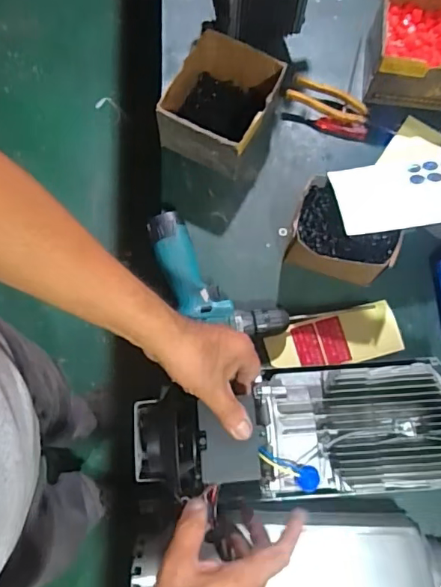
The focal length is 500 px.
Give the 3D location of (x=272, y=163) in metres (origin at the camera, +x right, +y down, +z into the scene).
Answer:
(0.081, -0.203, 0.778)

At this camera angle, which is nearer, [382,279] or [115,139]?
[382,279]

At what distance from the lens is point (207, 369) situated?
47.4cm

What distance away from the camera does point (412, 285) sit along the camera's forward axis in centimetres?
72.6

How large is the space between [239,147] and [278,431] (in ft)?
1.240

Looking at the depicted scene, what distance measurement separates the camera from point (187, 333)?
46.0 centimetres

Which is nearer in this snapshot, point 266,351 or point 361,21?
point 266,351

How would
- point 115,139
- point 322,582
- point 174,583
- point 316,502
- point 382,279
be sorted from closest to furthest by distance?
point 174,583
point 322,582
point 316,502
point 382,279
point 115,139

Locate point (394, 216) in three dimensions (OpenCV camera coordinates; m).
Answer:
(0.228, -0.102, 0.662)

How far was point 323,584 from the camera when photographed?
0.582 metres

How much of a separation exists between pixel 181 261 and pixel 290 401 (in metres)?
0.259

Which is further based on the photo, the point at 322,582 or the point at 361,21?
the point at 361,21

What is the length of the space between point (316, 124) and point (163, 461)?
21.85 inches

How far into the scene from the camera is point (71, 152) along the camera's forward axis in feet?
5.465

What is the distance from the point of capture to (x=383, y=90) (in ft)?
2.544

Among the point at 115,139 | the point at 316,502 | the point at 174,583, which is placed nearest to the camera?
the point at 174,583

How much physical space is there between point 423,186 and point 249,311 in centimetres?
28.4

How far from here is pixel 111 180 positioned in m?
1.695

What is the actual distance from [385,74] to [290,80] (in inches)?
5.61

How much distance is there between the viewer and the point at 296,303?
2.545 feet

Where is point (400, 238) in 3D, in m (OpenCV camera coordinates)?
(0.237, -0.074, 0.666)

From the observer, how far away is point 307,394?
1.734 feet

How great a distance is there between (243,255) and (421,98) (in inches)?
14.63
